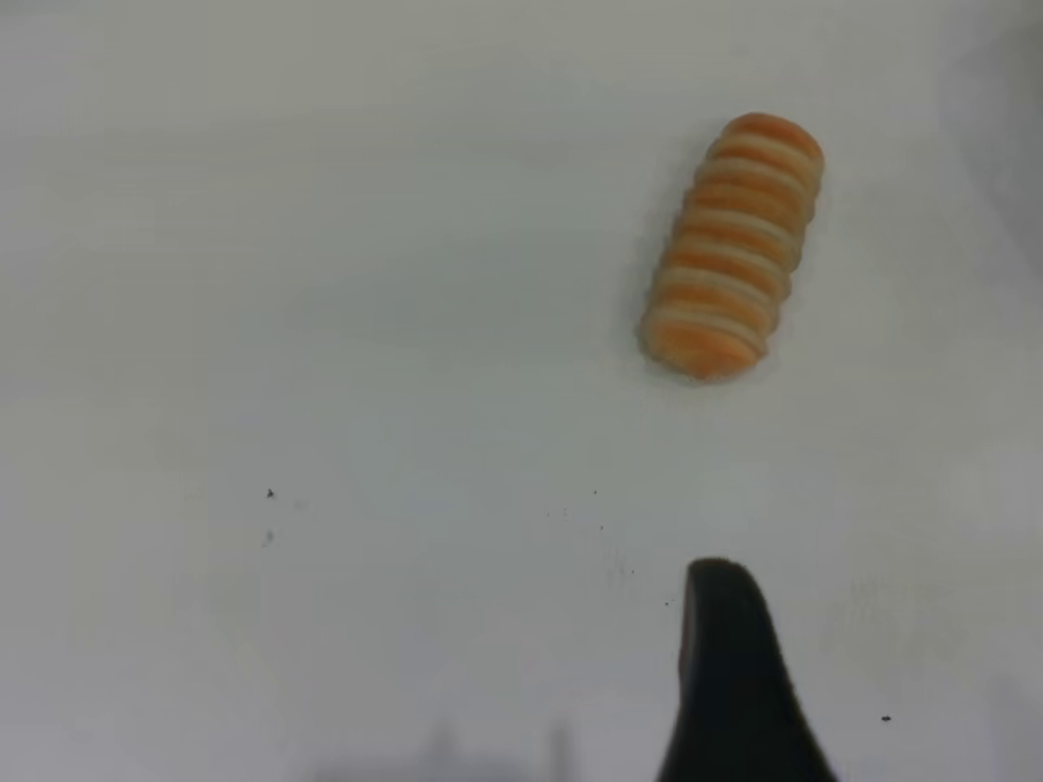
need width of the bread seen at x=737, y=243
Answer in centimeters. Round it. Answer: That'd be about 6 centimeters.
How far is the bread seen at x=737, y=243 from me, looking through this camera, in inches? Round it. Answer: Roughly 19 inches from the viewpoint.
